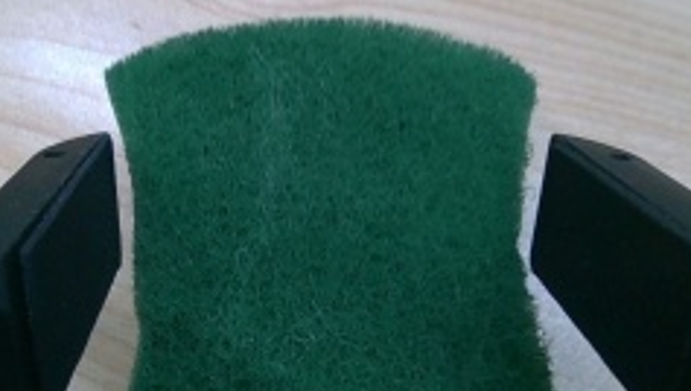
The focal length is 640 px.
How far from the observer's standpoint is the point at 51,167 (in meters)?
0.08

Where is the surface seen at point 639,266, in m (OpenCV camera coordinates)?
(0.035, 0.008, 0.080)

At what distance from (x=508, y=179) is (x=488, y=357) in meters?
0.03

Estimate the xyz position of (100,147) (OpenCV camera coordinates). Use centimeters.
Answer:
(-3.7, -0.7, 9.1)

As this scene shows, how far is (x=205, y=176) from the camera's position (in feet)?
0.29

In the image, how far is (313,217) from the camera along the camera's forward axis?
0.09 m

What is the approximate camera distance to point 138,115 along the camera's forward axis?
9.2cm

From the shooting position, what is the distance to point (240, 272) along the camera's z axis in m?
0.09

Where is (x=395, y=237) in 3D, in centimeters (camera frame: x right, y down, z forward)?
(0.7, 0.6, 8.9)

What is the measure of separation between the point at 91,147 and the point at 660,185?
0.08m

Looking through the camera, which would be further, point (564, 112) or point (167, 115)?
point (564, 112)

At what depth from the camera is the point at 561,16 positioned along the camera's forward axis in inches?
6.20

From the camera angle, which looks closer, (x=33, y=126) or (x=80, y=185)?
(x=80, y=185)

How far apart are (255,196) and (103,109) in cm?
6.3

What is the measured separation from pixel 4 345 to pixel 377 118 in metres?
0.06

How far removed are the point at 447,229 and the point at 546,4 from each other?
0.09 m

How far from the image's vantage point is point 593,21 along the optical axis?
0.16m

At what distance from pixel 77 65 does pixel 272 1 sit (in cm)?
4.8

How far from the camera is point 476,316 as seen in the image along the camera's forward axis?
89 mm

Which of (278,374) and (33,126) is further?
(33,126)

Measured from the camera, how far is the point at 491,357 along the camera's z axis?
8.8 cm
